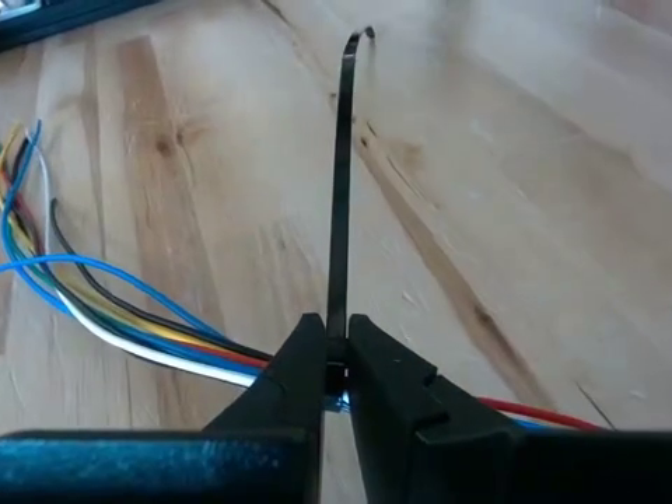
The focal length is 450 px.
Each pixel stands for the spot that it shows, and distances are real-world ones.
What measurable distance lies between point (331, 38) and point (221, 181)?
14.4 centimetres

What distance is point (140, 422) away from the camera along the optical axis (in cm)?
14.4

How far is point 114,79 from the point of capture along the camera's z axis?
0.304m

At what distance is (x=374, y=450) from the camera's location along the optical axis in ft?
0.254

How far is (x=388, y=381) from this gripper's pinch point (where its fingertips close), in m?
0.039

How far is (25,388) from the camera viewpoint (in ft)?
0.510

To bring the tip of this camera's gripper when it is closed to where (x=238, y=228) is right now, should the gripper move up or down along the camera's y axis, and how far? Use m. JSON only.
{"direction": "up", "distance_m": 0.030}

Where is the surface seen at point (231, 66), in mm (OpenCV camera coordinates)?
(-69, -122, 294)

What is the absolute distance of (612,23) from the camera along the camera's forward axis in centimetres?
27.1

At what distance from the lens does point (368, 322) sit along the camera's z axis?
99mm

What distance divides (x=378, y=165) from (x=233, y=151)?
0.252ft

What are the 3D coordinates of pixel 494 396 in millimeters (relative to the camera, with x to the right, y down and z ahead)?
(47, 44, 140)

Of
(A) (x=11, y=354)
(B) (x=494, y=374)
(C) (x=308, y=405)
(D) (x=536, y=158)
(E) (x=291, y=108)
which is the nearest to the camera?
(C) (x=308, y=405)

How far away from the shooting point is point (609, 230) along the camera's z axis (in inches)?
6.95

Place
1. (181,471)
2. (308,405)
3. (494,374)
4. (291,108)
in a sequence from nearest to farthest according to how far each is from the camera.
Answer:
(181,471), (308,405), (494,374), (291,108)

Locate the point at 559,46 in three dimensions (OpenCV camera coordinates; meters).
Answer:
(0.122, -0.113, 0.262)

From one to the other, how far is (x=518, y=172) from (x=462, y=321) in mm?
79

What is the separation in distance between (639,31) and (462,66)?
96 mm

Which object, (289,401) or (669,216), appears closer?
(289,401)

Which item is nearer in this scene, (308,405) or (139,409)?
(308,405)

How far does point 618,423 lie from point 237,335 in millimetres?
119

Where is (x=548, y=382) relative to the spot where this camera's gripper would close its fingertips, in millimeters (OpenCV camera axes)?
(63, 19, 32)

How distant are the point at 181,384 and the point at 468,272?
0.360ft

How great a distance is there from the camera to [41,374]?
15.9 cm

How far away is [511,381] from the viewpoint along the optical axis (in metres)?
0.143

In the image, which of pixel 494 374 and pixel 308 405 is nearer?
pixel 308 405

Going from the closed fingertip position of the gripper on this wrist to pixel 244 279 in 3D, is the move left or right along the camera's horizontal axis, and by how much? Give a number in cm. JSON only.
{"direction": "left", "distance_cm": 3.7}
